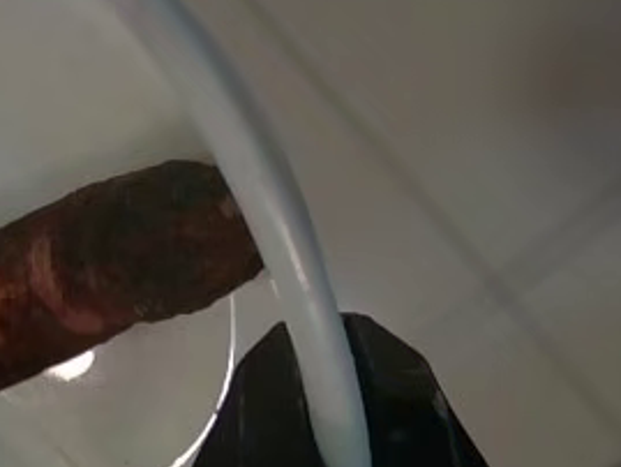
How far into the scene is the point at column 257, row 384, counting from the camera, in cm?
7.9 cm
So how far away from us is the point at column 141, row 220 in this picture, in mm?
105 mm
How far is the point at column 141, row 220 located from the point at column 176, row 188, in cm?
0.5 cm
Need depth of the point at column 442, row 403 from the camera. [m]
0.077 m
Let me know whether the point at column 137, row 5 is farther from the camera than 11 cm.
nope
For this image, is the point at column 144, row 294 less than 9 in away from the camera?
yep
